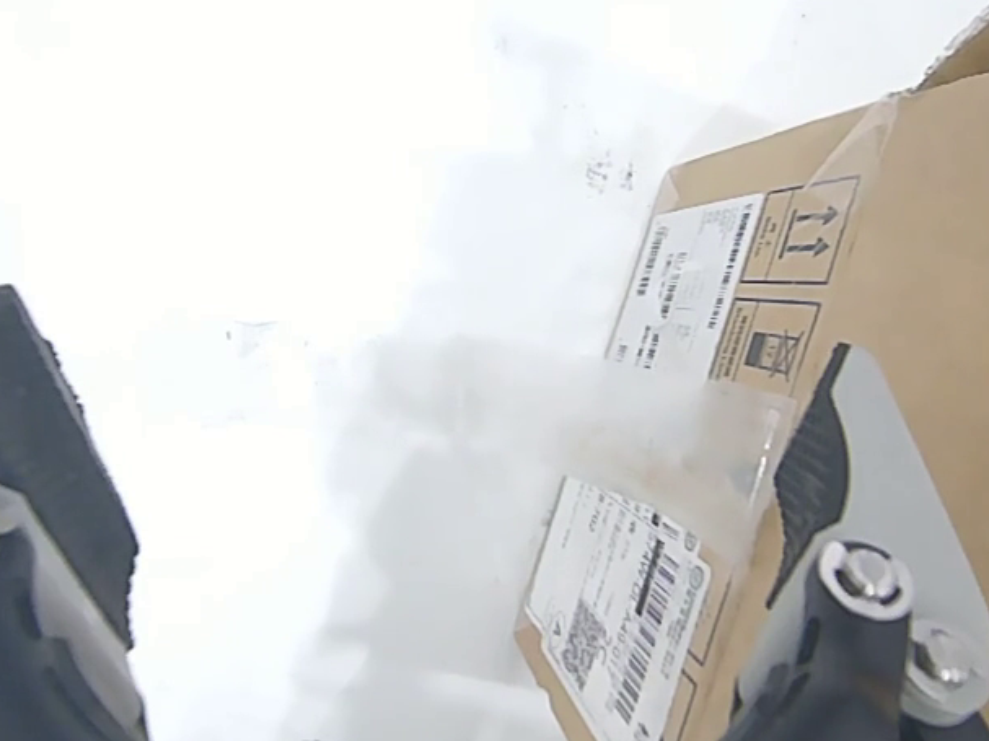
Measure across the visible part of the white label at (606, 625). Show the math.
Real size ≈ 7.8 cm
Edges: (581, 710), (642, 507)
Apparent size = √((642 − 581)² + (710 − 507)²) = 212 px
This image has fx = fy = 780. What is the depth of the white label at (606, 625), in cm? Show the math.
Depth = focal length × real size ÷ apparent size = 780 × 7.8 ÷ 212 = 28.7 cm
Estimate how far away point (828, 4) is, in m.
0.372
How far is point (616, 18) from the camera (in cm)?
35.9
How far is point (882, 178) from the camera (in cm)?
20.8
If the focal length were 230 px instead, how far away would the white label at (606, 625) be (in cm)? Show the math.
Depth = focal length × real size ÷ apparent size = 230 × 7.8 ÷ 212 = 8.5 cm
